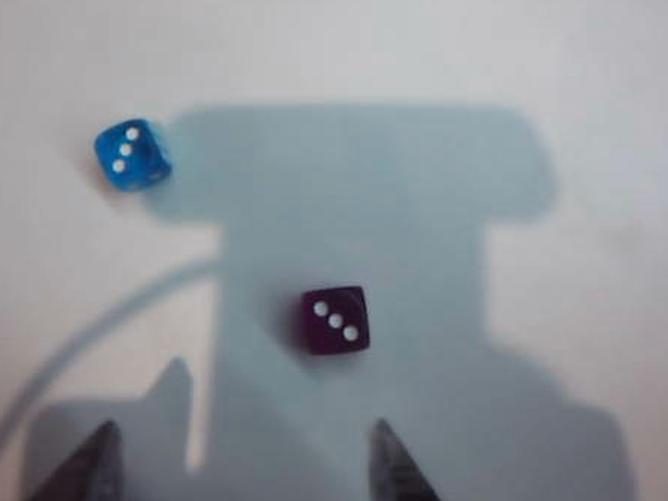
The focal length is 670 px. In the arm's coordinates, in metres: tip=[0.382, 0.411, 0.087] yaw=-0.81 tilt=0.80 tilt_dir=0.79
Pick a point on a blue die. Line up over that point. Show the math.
Blue die: at (133, 158)
Spot straight below the gripper: (272, 394)
Error right in the picture ≈ -0.028 m
Error up in the picture ≈ 0.045 m
Picture right, in the arm's axes = (cos(yaw), sin(yaw)) = (cos(-0.81), sin(-0.81)) = (0.689, -0.724)
Picture up, in the arm's axes = (-sin(yaw), cos(yaw)) = (0.724, 0.689)
Move = error right · picture right + error up · picture up = -0.028 · (0.689, -0.724) + 0.045 · (0.724, 0.689) = (0.013, 0.051) m
Goal = tip + move = (0.382, 0.411) + (0.013, 0.051) = (0.395, 0.462) m
Length of the move = √(0.013² + 0.051²) = 0.053 m
Lined up already (within 0.02 m)? 0.053 ≥ 0.02, so no
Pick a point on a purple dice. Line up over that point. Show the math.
Purple dice: at (335, 326)
Spot straight below the gripper: (272, 394)
Error right in the picture ≈ 0.012 m
Error up in the picture ≈ 0.013 m
Picture right, in the arm's axes = (cos(yaw), sin(yaw)) = (cos(-0.81), sin(-0.81)) = (0.689, -0.724)
Picture up, in the arm's axes = (-sin(yaw), cos(yaw)) = (0.724, 0.689)
Move = error right · picture right + error up · picture up = 0.012 · (0.689, -0.724) + 0.013 · (0.724, 0.689) = (0.018, 0.000) m
Goal = tip + move = (0.382, 0.411) + (0.018, 0.000) = (0.400, 0.411) m
Length of the move = √(0.018² + 0.000²) = 0.018 m
Lined up already (within 0.02 m)? 0.018 < 0.02, so yes
